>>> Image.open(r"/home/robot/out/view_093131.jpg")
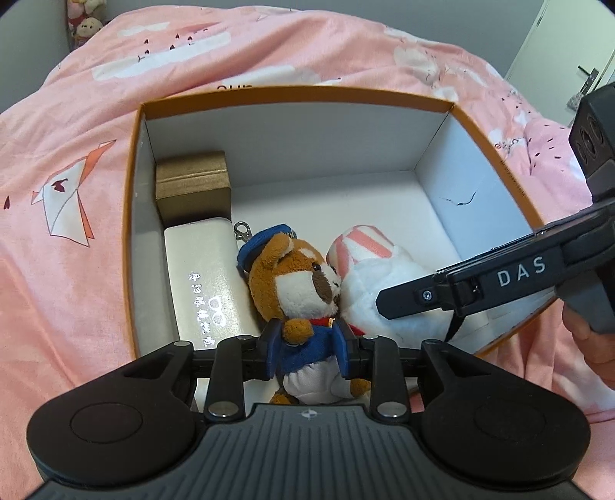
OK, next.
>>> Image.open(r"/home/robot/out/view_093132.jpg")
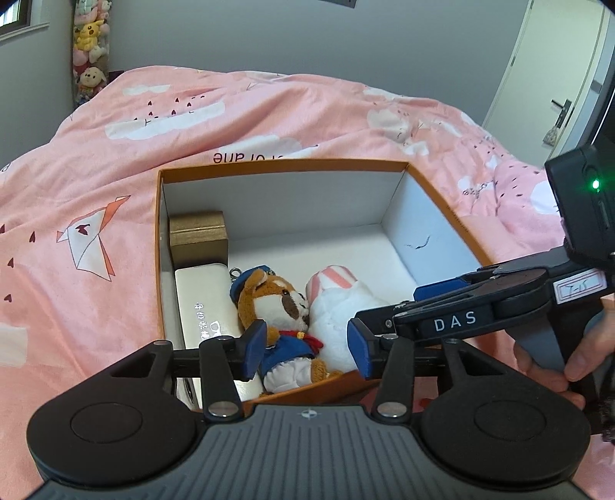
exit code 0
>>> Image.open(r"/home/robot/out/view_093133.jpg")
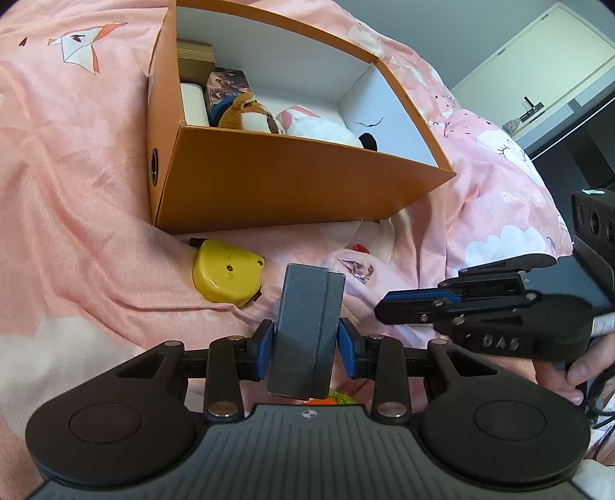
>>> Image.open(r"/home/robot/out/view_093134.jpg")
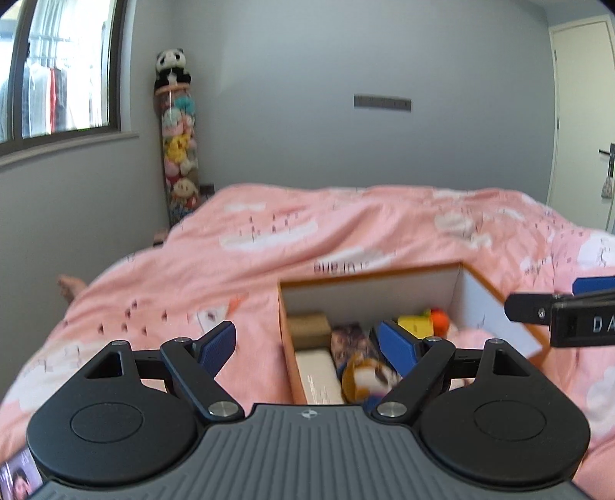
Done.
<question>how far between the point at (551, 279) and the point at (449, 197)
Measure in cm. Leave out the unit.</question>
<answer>71.3</answer>
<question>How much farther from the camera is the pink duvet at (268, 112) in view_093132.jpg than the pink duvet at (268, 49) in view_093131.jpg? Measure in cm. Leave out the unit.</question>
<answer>12.8</answer>
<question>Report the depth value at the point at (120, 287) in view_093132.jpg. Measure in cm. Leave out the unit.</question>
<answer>24.6</answer>
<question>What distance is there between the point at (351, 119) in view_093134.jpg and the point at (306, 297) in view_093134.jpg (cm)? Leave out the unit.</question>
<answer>186.8</answer>
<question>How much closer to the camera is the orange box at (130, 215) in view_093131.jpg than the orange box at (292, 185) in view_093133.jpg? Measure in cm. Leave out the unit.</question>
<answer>8.4</answer>
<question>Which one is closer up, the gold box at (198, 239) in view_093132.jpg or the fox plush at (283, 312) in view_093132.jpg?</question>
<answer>fox plush</answer>
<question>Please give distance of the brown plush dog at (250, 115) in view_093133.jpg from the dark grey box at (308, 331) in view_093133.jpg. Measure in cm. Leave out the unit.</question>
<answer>18.1</answer>
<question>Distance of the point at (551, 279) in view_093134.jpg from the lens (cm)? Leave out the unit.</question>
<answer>49.1</answer>
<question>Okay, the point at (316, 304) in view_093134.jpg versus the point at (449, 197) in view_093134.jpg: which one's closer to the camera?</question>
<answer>point at (316, 304) in view_093134.jpg</answer>
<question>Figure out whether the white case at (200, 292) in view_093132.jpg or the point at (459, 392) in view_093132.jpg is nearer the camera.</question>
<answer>point at (459, 392) in view_093132.jpg</answer>
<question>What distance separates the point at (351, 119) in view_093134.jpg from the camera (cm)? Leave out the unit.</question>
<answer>189.8</answer>
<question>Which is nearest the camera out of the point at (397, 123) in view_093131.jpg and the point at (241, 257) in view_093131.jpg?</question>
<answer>point at (241, 257) in view_093131.jpg</answer>
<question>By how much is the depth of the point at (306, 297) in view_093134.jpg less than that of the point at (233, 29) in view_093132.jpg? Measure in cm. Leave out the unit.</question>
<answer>97.8</answer>
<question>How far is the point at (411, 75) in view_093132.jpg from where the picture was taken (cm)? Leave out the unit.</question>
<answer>176.2</answer>
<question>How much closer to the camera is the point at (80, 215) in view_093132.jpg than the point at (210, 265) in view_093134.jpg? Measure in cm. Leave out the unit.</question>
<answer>24.4</answer>
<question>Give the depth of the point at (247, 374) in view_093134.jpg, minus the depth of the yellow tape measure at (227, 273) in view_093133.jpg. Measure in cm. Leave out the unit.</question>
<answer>13.6</answer>
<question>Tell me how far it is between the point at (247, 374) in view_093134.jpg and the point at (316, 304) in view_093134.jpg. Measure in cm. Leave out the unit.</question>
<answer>13.5</answer>
